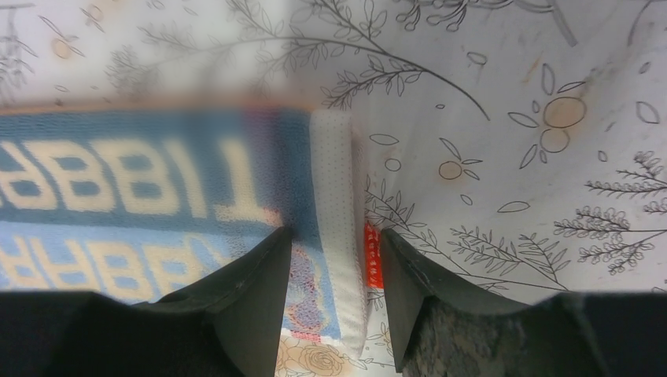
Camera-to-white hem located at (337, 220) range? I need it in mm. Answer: 141
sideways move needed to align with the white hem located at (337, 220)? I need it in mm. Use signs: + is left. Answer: -1
